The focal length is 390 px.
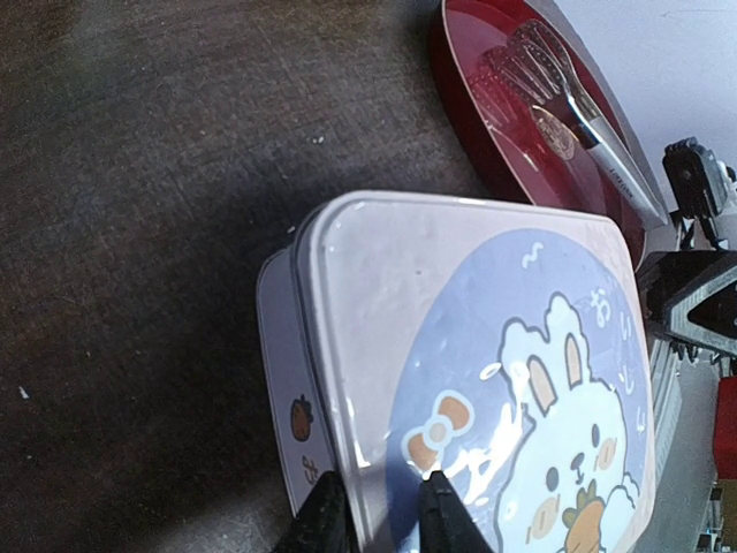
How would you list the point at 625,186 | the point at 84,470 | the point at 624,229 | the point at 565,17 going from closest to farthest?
the point at 84,470 → the point at 625,186 → the point at 624,229 → the point at 565,17

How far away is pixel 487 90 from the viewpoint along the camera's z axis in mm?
261

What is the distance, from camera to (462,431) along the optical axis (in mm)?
102

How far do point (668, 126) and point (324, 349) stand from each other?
0.718m

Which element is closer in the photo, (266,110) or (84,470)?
(84,470)

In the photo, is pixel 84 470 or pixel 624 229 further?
pixel 624 229

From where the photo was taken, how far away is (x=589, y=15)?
19.02 inches

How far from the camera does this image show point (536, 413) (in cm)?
11.8

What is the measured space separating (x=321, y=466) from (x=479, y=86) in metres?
0.270

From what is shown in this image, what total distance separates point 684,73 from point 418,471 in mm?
722

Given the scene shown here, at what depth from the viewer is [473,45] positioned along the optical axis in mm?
268

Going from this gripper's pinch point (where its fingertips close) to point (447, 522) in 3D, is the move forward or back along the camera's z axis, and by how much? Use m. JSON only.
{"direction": "back", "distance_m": 0.026}

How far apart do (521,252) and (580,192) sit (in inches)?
9.11

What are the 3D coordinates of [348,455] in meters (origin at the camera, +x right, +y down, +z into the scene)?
(-0.007, 0.039, 0.085)

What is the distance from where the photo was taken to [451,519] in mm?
68

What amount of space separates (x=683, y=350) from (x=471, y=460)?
50.7 centimetres

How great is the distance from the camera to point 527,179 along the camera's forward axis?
10.11 inches

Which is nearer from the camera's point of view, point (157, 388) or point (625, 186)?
point (157, 388)

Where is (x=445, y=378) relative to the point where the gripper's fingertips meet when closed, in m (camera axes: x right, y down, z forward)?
(0.017, -0.028, 0.010)

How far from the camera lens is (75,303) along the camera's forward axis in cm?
10.3

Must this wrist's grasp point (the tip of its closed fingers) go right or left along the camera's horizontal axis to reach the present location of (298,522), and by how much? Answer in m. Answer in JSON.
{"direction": "left", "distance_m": 0.017}

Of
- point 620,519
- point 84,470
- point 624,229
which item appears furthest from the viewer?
point 624,229

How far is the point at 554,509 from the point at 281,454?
10.1 cm

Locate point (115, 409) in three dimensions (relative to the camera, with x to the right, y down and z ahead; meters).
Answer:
(-0.088, 0.040, 0.105)

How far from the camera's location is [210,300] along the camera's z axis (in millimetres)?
131

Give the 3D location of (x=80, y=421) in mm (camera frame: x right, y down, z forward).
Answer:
(-98, 44, 97)

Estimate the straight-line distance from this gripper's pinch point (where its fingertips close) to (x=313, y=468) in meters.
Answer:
0.023
